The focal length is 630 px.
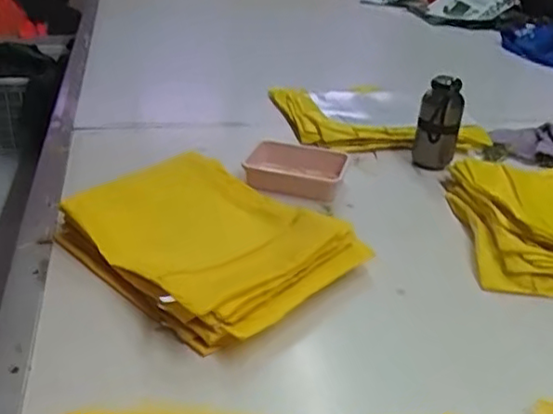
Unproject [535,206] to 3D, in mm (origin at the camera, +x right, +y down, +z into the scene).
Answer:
(426, -1, 1053)

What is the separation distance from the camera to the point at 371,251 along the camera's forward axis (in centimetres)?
87.6

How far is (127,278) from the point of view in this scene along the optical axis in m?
0.794

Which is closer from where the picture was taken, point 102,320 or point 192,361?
point 192,361

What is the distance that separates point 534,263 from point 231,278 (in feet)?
1.392

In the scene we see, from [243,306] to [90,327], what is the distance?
0.212 m

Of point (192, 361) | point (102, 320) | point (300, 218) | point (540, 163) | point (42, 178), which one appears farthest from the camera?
point (540, 163)

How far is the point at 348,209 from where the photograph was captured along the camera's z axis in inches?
41.43

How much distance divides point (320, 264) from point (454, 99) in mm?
514

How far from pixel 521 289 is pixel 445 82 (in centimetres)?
47.2

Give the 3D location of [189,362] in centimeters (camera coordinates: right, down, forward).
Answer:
(-9.9, 17.6, 70.8)

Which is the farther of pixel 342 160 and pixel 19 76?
pixel 19 76

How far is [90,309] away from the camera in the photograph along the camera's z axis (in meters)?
0.815

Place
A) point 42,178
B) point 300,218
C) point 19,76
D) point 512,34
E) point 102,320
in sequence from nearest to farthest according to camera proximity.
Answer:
1. point 102,320
2. point 300,218
3. point 42,178
4. point 512,34
5. point 19,76

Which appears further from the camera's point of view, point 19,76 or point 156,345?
point 19,76

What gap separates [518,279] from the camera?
34.68 inches

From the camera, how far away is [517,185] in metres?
1.102

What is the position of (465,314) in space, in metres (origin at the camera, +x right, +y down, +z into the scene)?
(0.251, 0.143, 0.850)

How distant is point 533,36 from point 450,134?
3.956 feet

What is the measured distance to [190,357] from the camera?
71.4 cm

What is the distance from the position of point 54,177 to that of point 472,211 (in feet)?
2.396

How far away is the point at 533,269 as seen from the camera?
2.892ft

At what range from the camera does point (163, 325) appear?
74.6 cm
